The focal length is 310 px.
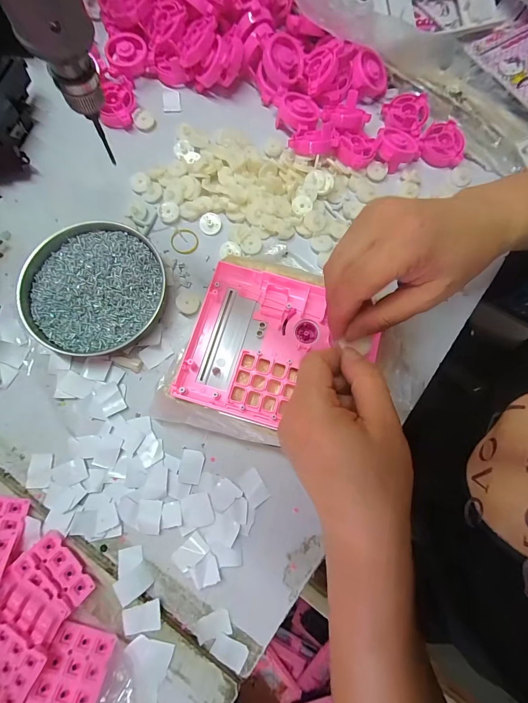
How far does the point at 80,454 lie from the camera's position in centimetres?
28.8

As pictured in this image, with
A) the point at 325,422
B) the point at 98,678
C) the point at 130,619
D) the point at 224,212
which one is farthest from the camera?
the point at 224,212

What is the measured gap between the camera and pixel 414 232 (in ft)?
0.55

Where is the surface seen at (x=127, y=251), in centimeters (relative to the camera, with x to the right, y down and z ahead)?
(-13.7, -10.1, 31.5)

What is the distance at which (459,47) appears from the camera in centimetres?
37.2

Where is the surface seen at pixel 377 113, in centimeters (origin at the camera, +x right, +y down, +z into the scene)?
(13.8, -29.1, 38.3)

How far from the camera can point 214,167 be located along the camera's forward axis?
34.7cm

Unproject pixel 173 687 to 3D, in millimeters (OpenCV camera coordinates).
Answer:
(-71, 266, 249)

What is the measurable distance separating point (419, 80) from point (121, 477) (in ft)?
1.81

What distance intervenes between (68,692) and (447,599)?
12.20 inches

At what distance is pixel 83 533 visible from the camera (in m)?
0.27

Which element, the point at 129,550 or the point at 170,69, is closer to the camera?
the point at 129,550

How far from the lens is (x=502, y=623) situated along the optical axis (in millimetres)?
259

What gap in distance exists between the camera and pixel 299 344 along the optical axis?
290 millimetres

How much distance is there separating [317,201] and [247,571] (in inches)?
14.90

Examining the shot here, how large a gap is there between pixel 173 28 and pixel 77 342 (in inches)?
14.73

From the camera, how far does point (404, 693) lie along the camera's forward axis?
180 millimetres

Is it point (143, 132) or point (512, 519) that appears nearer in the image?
point (512, 519)

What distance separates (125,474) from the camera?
0.939 ft

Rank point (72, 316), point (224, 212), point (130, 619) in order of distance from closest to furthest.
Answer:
point (130, 619), point (72, 316), point (224, 212)

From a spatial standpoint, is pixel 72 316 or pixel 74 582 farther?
pixel 72 316

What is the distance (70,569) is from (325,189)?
0.43 metres

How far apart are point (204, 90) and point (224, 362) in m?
0.34
